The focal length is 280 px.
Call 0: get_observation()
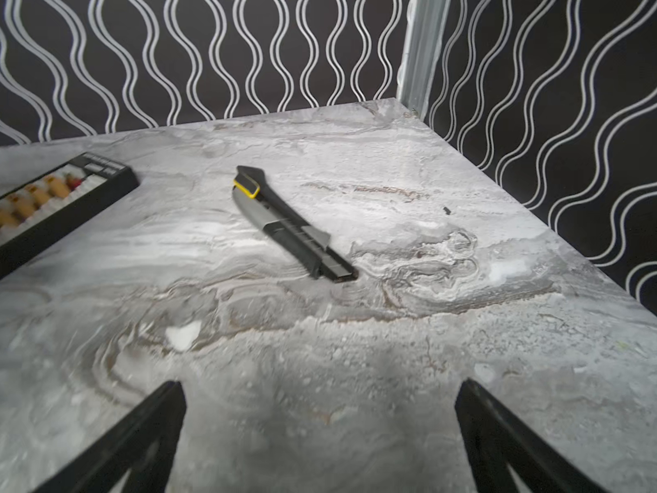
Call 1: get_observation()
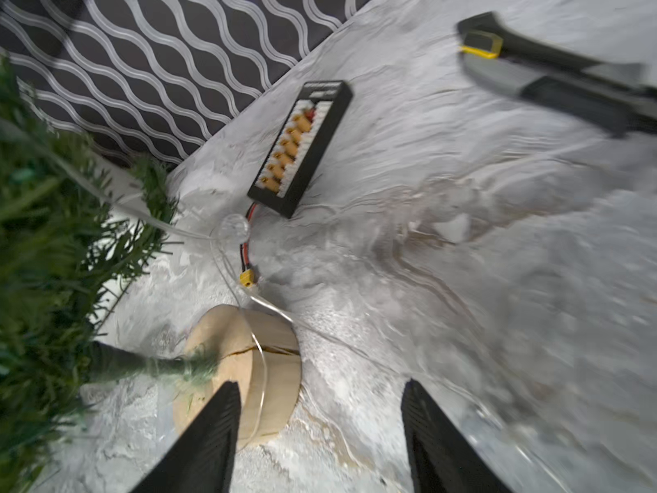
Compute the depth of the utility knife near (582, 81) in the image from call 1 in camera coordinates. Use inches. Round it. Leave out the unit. 6
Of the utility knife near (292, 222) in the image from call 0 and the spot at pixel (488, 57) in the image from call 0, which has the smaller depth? utility knife near (292, 222) in the image from call 0
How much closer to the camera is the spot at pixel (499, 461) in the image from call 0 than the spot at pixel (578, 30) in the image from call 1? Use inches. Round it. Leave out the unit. 4
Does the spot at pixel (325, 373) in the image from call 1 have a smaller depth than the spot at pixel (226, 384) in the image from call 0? no
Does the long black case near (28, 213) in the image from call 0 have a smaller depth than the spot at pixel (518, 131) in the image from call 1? no
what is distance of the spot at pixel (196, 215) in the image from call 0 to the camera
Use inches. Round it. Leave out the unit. 10
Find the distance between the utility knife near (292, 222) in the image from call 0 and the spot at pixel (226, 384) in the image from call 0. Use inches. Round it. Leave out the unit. 4
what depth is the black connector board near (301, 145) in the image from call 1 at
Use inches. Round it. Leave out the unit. 11
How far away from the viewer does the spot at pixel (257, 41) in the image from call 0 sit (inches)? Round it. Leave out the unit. 15
